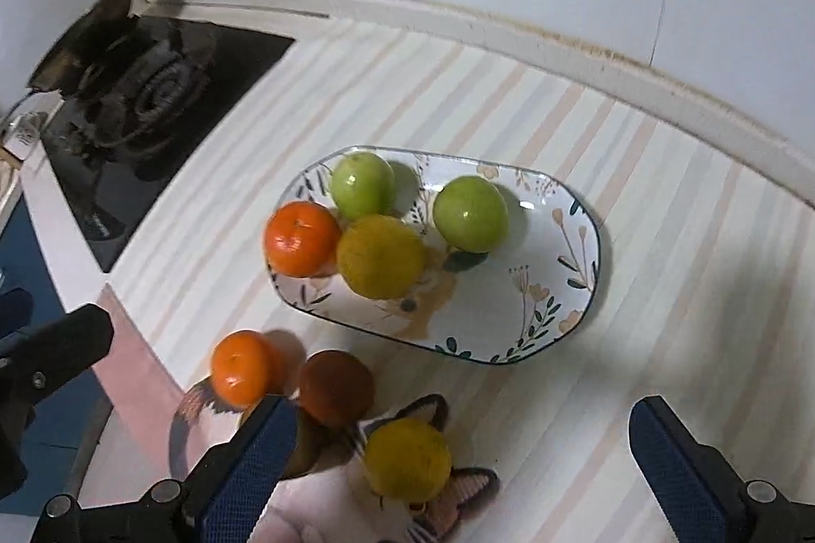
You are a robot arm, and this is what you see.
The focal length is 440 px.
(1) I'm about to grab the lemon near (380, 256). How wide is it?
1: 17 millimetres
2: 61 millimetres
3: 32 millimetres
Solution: 2
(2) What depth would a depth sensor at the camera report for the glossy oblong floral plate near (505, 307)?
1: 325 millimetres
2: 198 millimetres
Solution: 1
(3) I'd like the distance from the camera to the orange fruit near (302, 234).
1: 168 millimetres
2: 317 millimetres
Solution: 2
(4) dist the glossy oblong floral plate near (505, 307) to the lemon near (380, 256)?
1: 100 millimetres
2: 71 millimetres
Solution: 1
